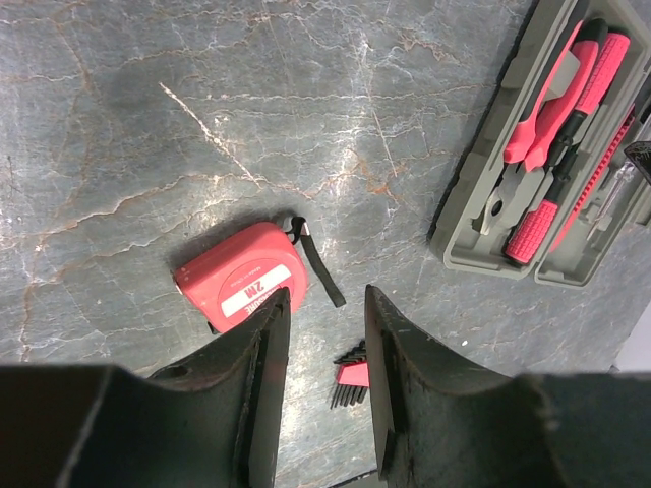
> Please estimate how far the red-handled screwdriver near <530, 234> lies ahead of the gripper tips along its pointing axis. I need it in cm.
approximately 13.4 cm
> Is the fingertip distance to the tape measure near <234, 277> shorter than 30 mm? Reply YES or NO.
NO
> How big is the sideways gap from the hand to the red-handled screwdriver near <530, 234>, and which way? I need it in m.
0.165 m to the right
